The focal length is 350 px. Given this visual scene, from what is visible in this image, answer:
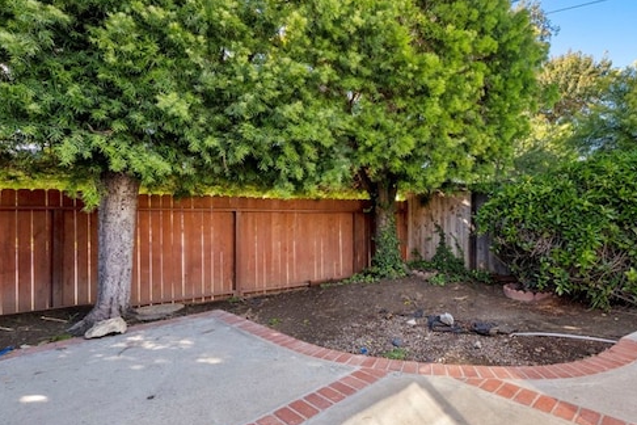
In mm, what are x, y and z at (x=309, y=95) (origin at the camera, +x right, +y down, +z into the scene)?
(-80, -1388, 4190)

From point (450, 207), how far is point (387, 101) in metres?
3.11

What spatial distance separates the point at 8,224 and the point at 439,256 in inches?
262

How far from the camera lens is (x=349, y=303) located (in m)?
4.81

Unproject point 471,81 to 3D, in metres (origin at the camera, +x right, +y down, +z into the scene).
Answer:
(2.22, -1.88, 4.88)

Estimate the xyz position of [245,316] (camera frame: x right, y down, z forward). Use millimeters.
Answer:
(-925, 1366, 4660)

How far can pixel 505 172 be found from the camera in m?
6.01

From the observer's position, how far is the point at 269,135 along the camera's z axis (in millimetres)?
3902

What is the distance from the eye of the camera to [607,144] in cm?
895

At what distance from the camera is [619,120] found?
342 inches

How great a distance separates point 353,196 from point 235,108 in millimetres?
4984

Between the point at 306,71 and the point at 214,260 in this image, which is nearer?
the point at 306,71

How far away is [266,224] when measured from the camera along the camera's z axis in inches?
253

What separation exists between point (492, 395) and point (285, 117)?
3183mm

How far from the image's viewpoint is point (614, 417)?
1.86 meters

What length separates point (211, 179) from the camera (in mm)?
4745

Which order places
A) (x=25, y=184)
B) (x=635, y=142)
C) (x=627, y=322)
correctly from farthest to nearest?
(x=635, y=142) > (x=25, y=184) > (x=627, y=322)

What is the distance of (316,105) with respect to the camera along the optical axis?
422cm

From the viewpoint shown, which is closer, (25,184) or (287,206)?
(25,184)

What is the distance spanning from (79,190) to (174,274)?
172 centimetres

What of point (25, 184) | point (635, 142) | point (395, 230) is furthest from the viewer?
point (635, 142)

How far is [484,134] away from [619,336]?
3.12 metres
